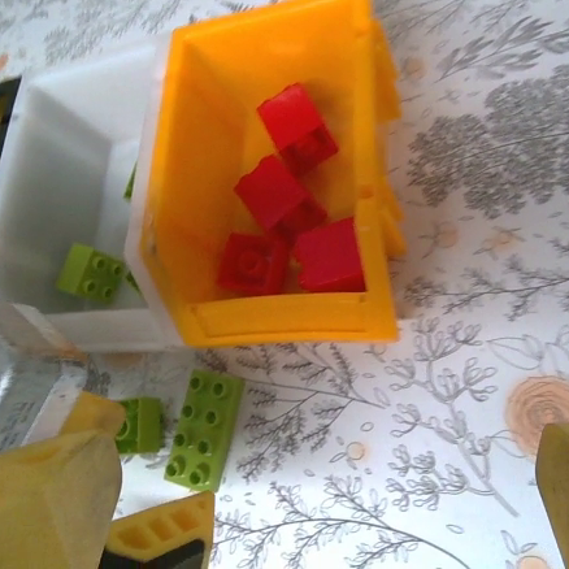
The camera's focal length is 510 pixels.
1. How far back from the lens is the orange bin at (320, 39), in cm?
Close to 28.5 cm.
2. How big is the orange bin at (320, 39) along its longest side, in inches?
close to 7.1 in
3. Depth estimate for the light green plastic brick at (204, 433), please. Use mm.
Around 285 mm.
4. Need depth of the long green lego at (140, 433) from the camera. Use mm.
Approximately 285 mm.
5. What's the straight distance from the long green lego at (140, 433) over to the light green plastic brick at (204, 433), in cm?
About 3.6 cm apart.
